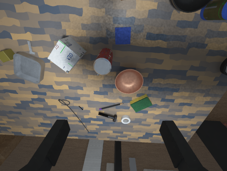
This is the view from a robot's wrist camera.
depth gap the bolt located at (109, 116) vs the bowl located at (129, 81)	9.5 centimeters
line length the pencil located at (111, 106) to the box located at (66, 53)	33.0 centimeters
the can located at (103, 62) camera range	29.0 centimeters
